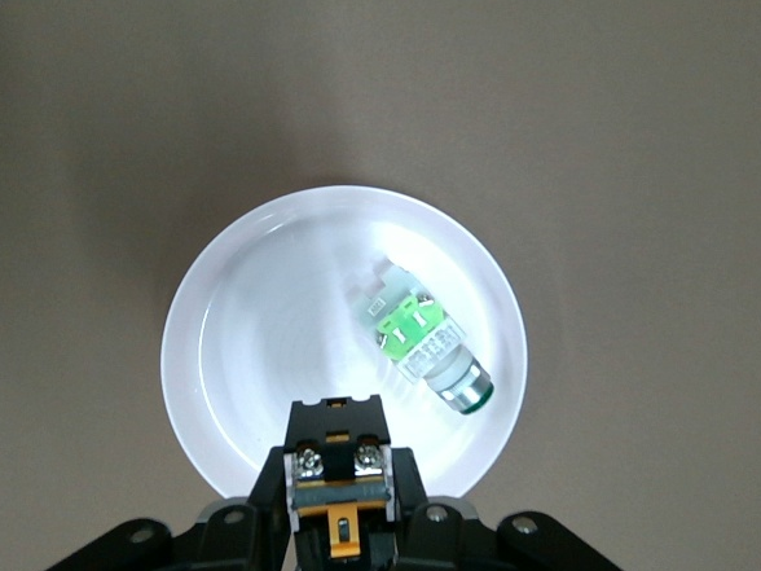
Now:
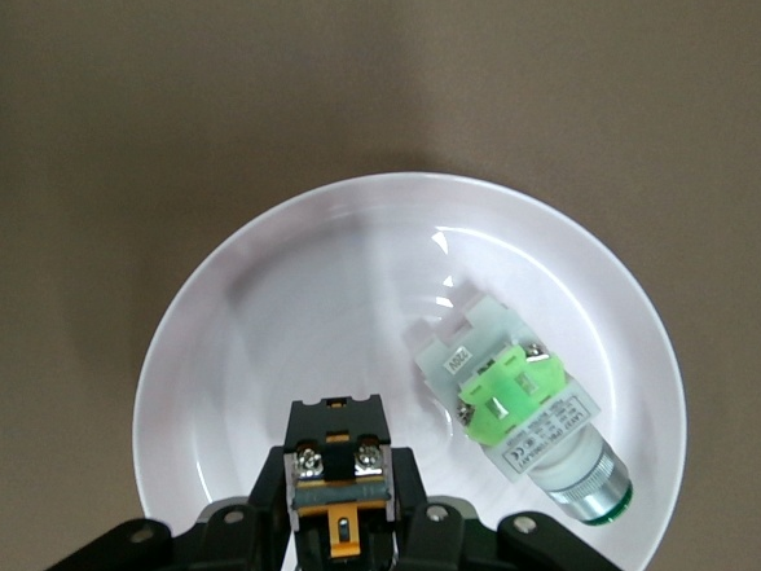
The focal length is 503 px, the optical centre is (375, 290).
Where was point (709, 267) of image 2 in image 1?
[545, 243]
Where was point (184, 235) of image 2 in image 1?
[190, 229]
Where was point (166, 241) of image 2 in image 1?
[177, 234]
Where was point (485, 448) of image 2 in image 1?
[394, 362]
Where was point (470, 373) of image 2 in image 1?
[384, 315]
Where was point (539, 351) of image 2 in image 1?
[427, 299]
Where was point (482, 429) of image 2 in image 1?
[391, 349]
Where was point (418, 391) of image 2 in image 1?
[354, 331]
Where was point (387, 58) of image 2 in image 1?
[325, 108]
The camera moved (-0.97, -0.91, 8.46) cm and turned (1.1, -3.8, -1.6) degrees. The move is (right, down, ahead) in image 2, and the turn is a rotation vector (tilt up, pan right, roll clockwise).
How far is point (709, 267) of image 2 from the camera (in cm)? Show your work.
Match in image 1: (545, 243)
Lens distortion: small
Without the rotation = (545, 243) rotated by (-1.1, 3.8, 1.6) degrees = (584, 257)
Parallax in x = 584 − 709 = -125 px
Pixels from centre = 584 − 375 = 209 px
Depth = (focal length × move right − pixels from centre × move ahead) / parallax = (503 × (-0.97) − 209 × 8.46) / (-125) = (-487.91 − 1768.14) / (-125) = -2256.05 / (-125) = 18.0 cm
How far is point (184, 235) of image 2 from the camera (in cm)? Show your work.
Match in image 1: (190, 229)
Lens distortion: small
Without the rotation = (190, 229) rotated by (-1.1, 3.8, 1.6) degrees = (229, 235)
Parallax in x = 229 − 184 = 45 px
Pixels from centre = 229 − 375 = -146 px
Depth = (focal length × move right − pixels from centre × move ahead) / parallax = (503 × (-0.97) − (-146) × 8.46) / 45 = (-487.91 − (-1235.16)) / 45 = 747.25 / 45 = 16.6 cm
